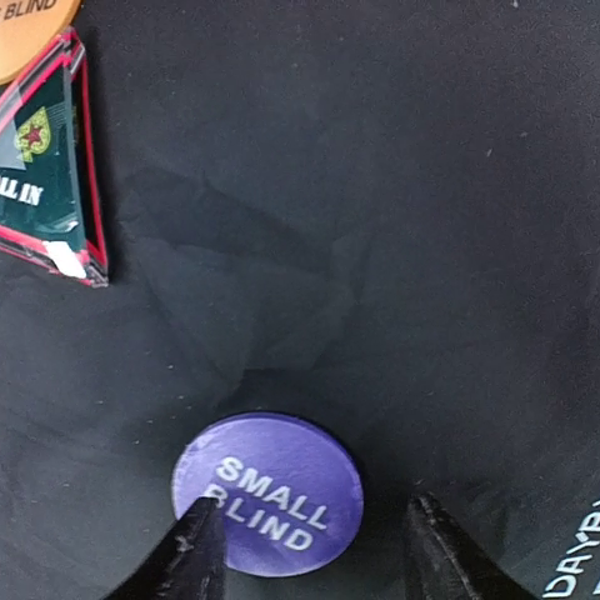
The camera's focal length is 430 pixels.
Query: Do you need to move left to be aligned with the orange button?
Result: yes
Query: What vertical offset, in the gripper frame, lies between the orange button and the gripper's approach axis?
Result: 4.8 inches up
Query: Compute the depth of the orange button in camera coordinates.
Result: 3.4 inches
